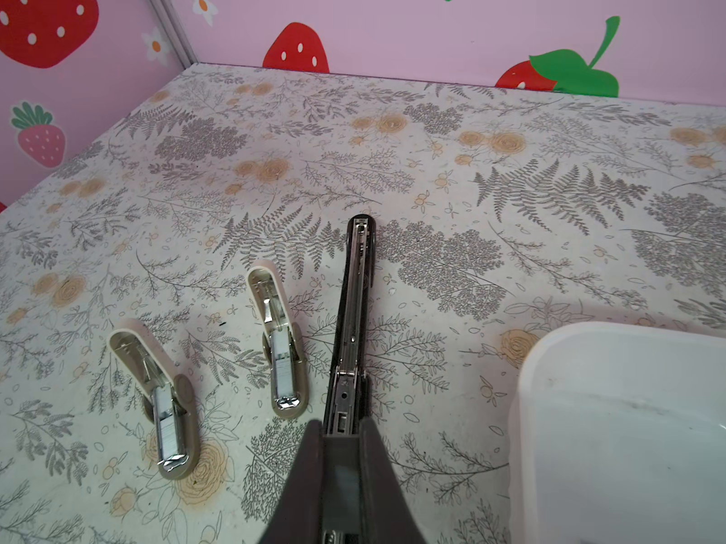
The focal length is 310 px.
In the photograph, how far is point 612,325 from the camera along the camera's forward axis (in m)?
0.177

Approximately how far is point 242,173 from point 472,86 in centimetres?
34.6

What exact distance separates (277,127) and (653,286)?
18.14 inches

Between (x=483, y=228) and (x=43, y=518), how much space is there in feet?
1.365

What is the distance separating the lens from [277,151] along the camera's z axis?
16.33 inches

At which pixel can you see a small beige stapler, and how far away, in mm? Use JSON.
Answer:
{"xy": [278, 340], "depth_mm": 243}

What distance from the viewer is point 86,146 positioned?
533 millimetres

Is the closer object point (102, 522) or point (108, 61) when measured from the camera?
point (102, 522)

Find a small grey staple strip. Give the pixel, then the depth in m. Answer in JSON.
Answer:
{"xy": [338, 478], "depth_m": 0.086}

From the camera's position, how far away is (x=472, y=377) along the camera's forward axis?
0.234 meters

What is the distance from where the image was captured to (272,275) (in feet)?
0.730

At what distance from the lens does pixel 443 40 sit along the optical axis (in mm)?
450

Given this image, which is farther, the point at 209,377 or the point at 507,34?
the point at 507,34

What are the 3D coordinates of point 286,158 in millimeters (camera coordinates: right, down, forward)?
(-105, -144, 404)

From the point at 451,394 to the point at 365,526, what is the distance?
0.178 meters

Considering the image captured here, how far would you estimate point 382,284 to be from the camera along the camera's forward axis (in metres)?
0.284

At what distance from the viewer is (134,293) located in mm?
309

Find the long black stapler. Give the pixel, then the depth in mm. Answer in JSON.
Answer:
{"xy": [352, 324], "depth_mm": 237}

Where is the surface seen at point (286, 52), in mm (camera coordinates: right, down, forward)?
(-146, -390, 560)
